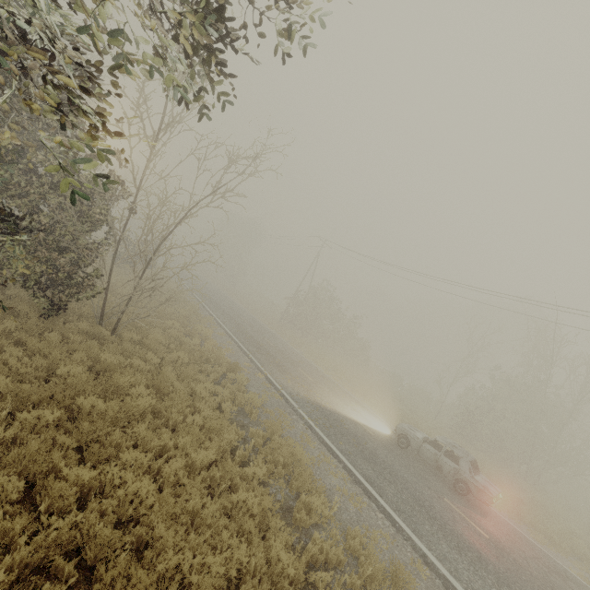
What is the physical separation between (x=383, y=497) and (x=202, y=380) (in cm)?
693

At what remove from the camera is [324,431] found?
11.3 m

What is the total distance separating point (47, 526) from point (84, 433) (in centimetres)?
198

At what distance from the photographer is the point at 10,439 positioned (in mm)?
4988

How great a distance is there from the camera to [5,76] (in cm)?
585

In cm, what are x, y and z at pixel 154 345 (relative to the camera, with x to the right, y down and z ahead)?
(-523, 187, 1097)

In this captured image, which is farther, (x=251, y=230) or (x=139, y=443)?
(x=251, y=230)

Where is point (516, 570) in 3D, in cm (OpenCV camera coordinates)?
(622, 772, 827)

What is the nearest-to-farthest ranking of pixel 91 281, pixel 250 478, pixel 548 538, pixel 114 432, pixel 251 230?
pixel 114 432, pixel 250 478, pixel 91 281, pixel 548 538, pixel 251 230

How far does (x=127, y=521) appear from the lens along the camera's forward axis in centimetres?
488

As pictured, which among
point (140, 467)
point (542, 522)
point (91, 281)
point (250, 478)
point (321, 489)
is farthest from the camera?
point (542, 522)

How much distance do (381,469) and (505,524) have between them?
18.4 feet

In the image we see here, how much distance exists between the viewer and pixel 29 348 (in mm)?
7387

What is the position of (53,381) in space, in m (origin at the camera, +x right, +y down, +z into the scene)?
(-5.60, 2.00, 6.85)

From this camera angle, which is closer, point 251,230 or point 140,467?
point 140,467

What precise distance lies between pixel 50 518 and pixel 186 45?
650 centimetres

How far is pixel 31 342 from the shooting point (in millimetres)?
7535

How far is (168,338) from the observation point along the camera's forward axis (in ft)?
44.1

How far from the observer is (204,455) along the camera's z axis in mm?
6480

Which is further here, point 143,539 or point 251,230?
point 251,230

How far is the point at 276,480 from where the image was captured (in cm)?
733

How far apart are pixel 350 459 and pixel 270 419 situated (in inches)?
121
